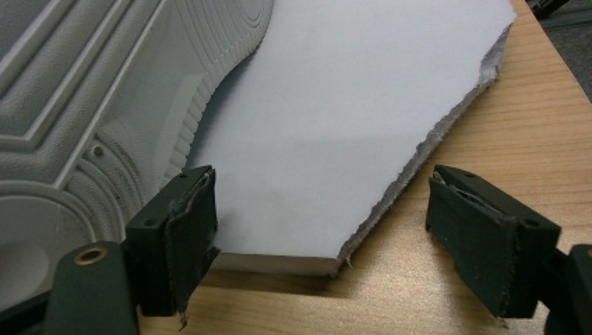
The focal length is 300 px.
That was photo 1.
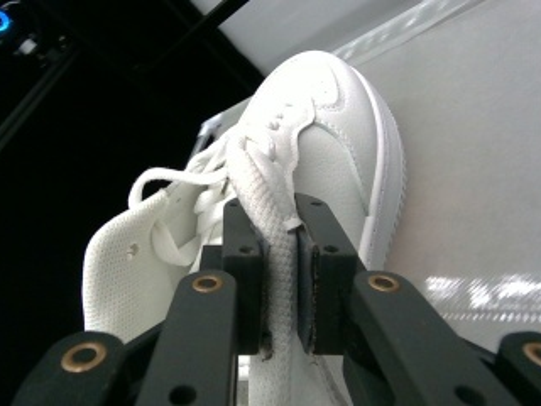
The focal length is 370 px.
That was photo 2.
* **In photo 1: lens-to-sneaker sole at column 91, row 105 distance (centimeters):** 8.2
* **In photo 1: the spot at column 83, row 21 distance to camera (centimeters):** 7.9
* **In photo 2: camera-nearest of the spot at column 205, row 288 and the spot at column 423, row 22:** spot at column 205, row 288
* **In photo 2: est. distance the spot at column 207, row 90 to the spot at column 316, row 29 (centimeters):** 54.8
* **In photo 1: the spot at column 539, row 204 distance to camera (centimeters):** 9.9
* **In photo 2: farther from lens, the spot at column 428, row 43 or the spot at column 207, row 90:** spot at column 207, row 90
